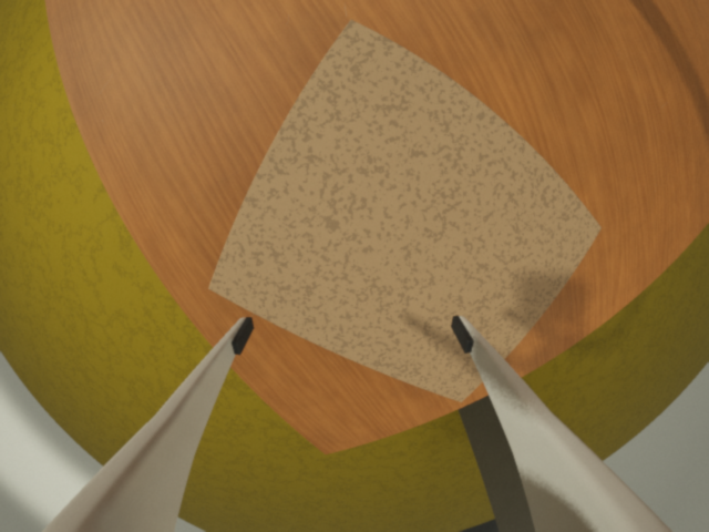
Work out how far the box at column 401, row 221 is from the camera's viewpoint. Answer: about 17.8 centimetres
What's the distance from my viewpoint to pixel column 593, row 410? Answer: about 162.4 centimetres
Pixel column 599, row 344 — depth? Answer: about 132.0 centimetres
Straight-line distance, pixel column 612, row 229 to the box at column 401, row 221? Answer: about 23.9 centimetres
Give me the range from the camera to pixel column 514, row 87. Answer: about 16.9 centimetres
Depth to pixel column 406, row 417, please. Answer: about 29.5 centimetres
